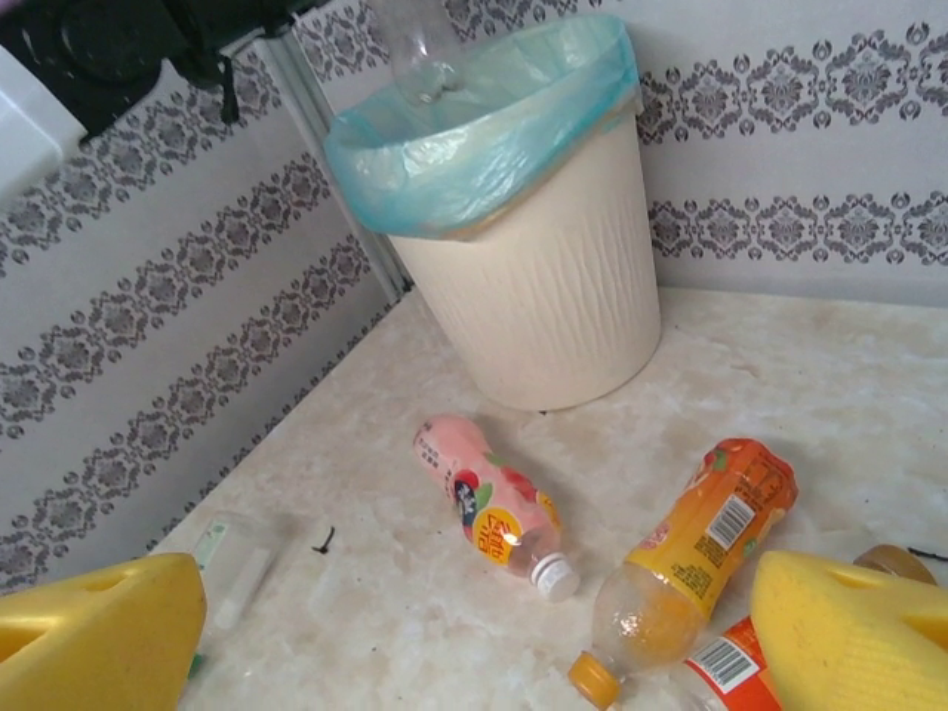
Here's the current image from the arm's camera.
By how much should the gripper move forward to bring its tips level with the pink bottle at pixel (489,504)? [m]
approximately 0.29 m
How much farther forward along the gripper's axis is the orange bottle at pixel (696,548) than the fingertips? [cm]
approximately 21 cm
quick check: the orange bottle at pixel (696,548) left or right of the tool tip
right
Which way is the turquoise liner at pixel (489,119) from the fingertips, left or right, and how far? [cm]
right: 1 cm
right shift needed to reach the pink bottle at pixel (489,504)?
yes
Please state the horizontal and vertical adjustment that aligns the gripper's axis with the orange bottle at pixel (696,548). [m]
right: 0.14 m and down: 0.20 m
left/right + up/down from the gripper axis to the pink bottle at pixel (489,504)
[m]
right: 0.01 m and down: 0.22 m
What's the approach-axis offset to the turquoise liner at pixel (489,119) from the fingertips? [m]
approximately 0.36 m
